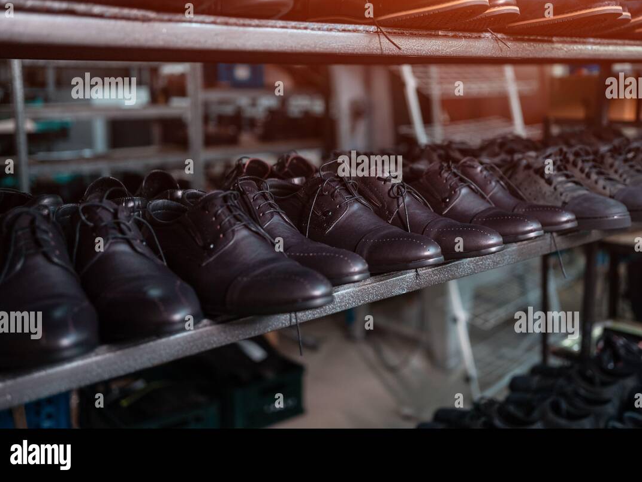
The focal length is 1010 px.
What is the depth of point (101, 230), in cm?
119.9
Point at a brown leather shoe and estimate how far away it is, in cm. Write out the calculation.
Position in the image: (231, 256)
Edge pixels: (148, 203), (314, 308)
Span in the image = √((314 − 148)² + (308 − 203)²) = 196 px
Real span ≈ 23.9 cm
Distance = focal length × real span ÷ span in the image = 1010 × 23.9 ÷ 196 = 123.2 cm
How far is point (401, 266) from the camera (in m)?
1.343
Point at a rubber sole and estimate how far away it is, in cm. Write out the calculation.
Position in the image: (421, 15)
Edge pixels: (307, 20), (488, 6)
Span in the image = √((488 − 307)² + (20 − 6)²) = 182 px
Real span ≈ 24.2 cm
Distance = focal length × real span ÷ span in the image = 1010 × 24.2 ÷ 182 = 134.3 cm
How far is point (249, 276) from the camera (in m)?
1.203
